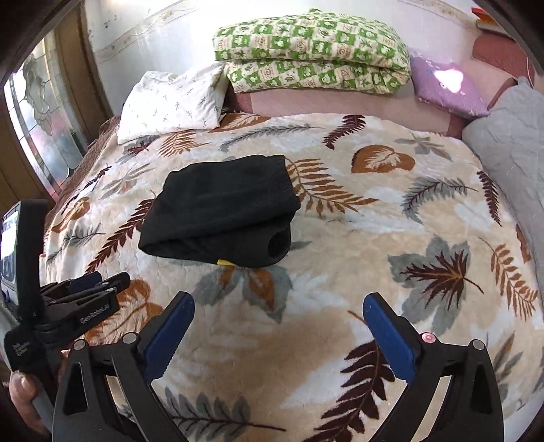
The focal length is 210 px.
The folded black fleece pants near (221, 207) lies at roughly 22.4 cm from the camera.
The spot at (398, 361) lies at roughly 6.5 cm from the camera.
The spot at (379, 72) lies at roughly 34.7 cm from the camera.
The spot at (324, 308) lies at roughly 19.8 cm from the camera.
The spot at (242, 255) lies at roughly 20.4 cm from the camera.
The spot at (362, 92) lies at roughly 43.7 cm from the camera.
